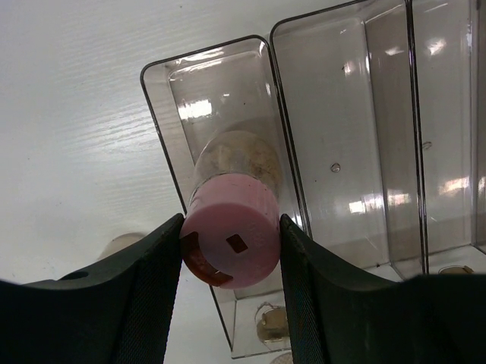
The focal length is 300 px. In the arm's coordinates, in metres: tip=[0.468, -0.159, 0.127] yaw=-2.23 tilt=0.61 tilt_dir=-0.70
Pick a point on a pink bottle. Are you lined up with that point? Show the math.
Pink bottle: at (230, 238)
Where the gripper would land, going straight down: (230, 218)
Gap right in the picture ~ 0.001 m
Gap up in the picture ~ 0.001 m
Picture right, in the arm's axes = (cos(yaw), sin(yaw)) = (cos(-2.23), sin(-2.23)) = (-0.612, -0.790)
Picture up, in the arm's axes = (-sin(yaw), cos(yaw)) = (0.790, -0.612)
Move = gap right * picture right + gap up * picture up = 0.001 * (-0.612, -0.790) + 0.001 * (0.790, -0.612) = (0.000, -0.001) m
Goal = tip + move = (0.468, -0.159) + (0.000, -0.001) = (0.468, -0.160) m
Distance to move = sqrt(0.000**2 + (-0.001)**2) = 0.001 m
Lined up (within 0.02 m)? 0.001 < 0.02, so yes
